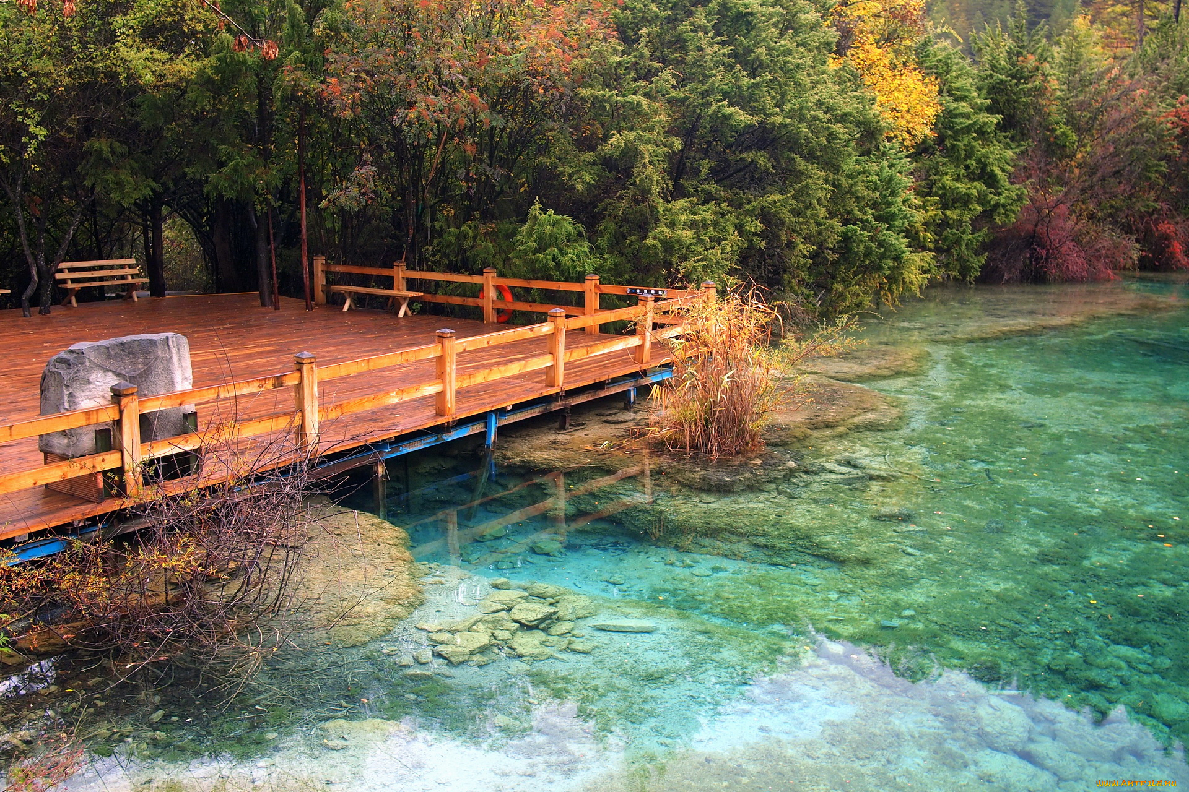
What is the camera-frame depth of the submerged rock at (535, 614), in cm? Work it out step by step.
Opposite edges: (509, 611), (555, 612)
Physical size across the view ≈ 33.5 cm
Size in the image = sqrt((555 - 509)^2 + (612 - 611)^2) = 46 px
Focal length ≈ 1030 px
Distance from the camera = focal length * physical size / size in the image = 1030 * 33.5 / 46 = 750.1 cm
